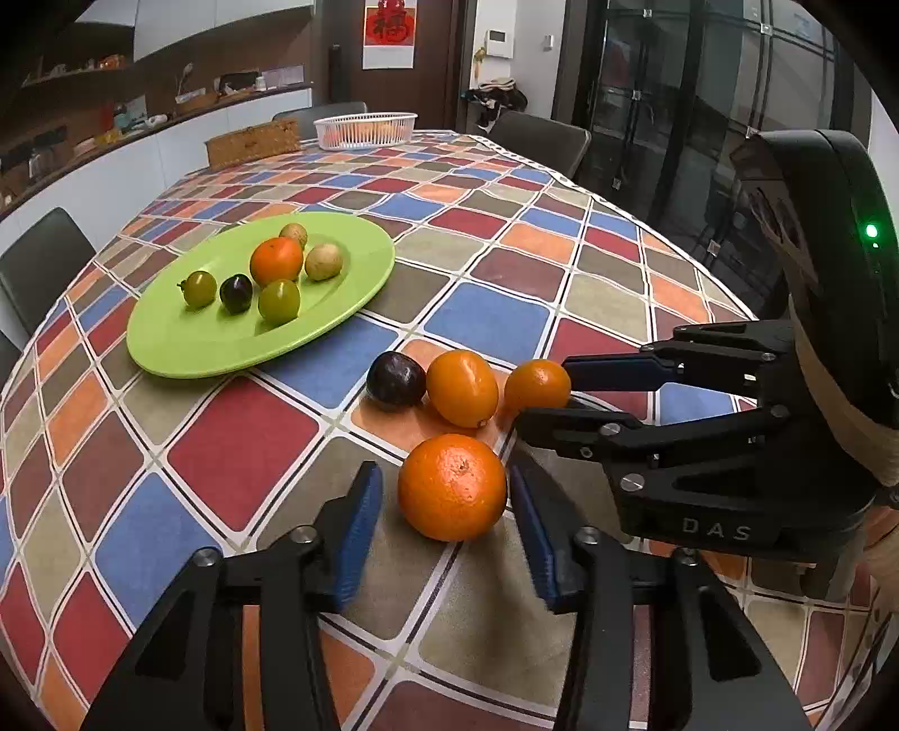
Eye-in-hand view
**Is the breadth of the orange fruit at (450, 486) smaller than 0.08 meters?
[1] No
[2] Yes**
[2] Yes

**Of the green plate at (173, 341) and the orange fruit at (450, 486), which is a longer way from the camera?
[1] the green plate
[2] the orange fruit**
[1] the green plate

